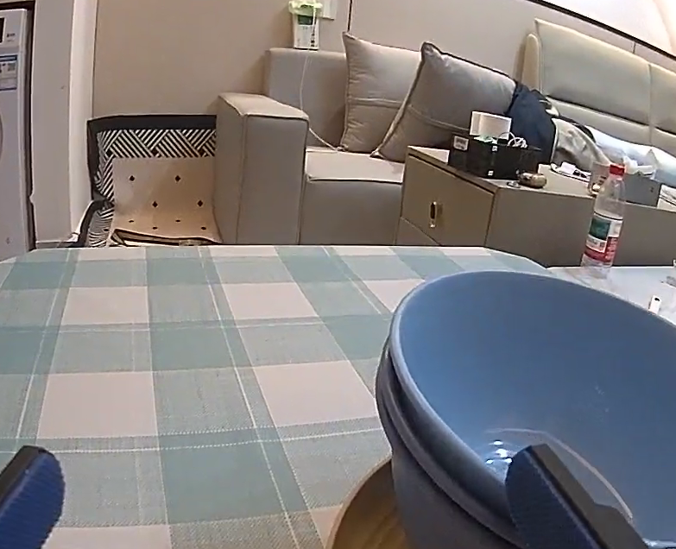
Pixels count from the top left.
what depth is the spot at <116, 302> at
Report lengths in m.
Approx. 0.44 m
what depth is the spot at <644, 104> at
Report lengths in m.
Approx. 2.51 m
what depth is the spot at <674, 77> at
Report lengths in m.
Approx. 2.55 m
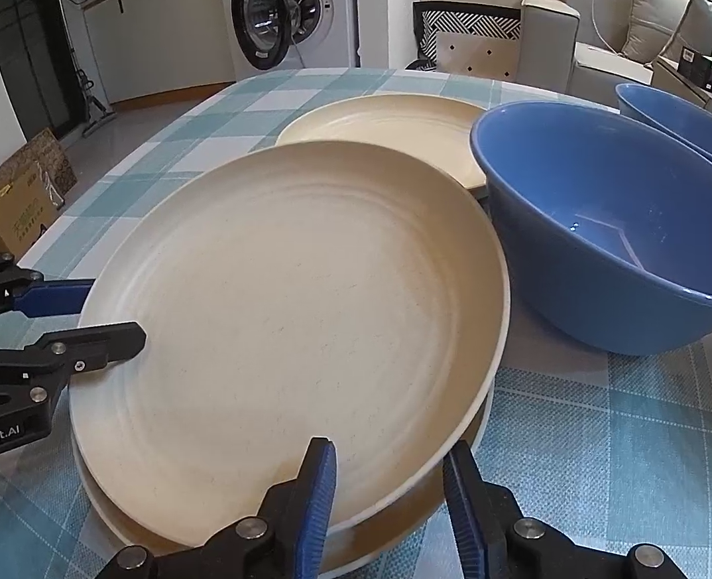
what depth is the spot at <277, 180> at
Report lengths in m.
Approx. 0.22 m
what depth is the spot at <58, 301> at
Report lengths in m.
Approx. 0.17 m
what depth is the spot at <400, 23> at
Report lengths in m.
Approx. 1.53 m
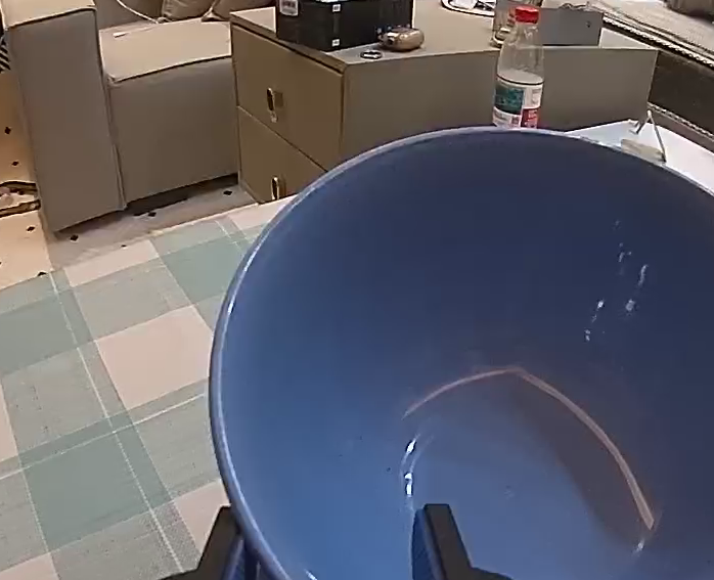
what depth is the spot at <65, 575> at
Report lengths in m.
Approx. 0.26 m
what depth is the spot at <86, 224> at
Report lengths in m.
Approx. 1.37 m
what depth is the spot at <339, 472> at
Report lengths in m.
Approx. 0.16 m
